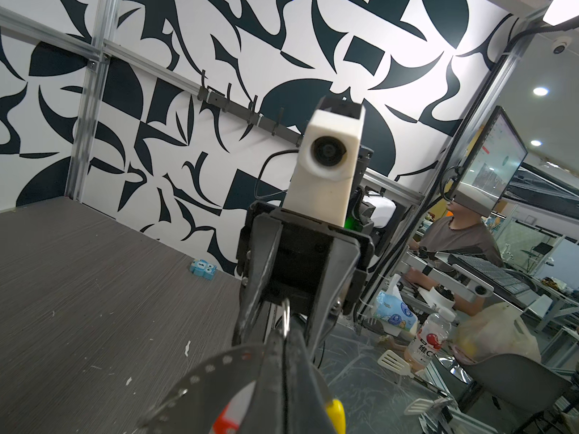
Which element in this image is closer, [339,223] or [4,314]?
[339,223]

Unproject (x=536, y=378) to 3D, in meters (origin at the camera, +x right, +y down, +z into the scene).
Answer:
(1.005, 0.615, 1.039)

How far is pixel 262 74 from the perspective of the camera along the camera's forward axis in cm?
66.8

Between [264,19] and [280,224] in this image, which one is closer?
[280,224]

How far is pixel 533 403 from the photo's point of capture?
1074mm

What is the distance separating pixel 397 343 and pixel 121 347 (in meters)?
0.76

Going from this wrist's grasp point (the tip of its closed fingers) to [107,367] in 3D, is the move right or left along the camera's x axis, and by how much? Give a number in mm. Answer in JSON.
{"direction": "left", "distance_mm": 301}

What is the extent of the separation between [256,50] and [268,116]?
16.7 centimetres

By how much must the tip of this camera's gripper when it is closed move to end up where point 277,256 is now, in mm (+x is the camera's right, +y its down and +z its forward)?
(-6, -20, 91)

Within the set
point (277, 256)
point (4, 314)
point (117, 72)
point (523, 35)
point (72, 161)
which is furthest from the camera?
point (72, 161)

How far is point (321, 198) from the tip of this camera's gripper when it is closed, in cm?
10.6

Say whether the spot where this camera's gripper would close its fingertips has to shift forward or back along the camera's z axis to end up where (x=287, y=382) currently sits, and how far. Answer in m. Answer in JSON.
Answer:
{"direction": "back", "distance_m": 0.027}

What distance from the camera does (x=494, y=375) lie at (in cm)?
112.5

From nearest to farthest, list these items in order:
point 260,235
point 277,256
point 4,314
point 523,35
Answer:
1. point 260,235
2. point 277,256
3. point 4,314
4. point 523,35

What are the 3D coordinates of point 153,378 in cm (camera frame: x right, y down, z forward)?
(-23.6, 26.2, 42.6)

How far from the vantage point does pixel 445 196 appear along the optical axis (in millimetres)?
572

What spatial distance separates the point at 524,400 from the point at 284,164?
1.39 m

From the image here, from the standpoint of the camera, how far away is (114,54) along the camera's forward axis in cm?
65.7

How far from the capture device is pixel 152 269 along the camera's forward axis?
638mm

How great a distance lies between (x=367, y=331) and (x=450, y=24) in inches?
33.63

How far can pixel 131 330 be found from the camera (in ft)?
1.56

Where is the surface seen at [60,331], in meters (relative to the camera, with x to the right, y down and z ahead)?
(-0.399, 0.186, 0.418)

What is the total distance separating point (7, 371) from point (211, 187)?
1.765 ft

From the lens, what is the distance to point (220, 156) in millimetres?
738

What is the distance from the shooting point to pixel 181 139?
2.398 feet

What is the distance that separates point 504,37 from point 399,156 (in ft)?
1.19

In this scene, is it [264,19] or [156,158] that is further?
[156,158]
